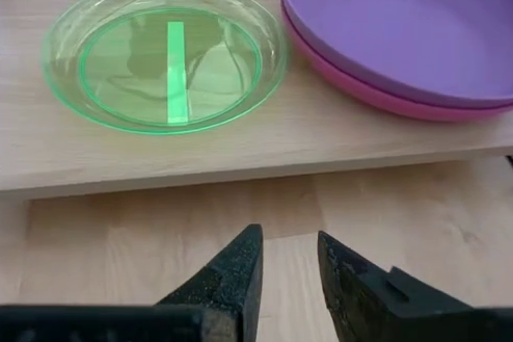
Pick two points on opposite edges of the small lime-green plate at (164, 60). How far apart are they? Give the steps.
Actual size ≈ 16.1 cm
Edges: (43, 61), (286, 61)
Size in pixels = 286 − 43 = 243 px
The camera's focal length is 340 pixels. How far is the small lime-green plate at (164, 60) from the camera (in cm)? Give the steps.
Distance = focal length × actual size / size in pixels = 340 × 16.1 / 243 = 22.5 cm
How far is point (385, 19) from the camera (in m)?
0.26
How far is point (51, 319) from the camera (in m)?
0.04
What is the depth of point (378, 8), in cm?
26.7
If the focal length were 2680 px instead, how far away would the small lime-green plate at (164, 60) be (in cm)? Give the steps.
Distance = focal length × actual size / size in pixels = 2680 × 16.1 / 243 = 177.6 cm
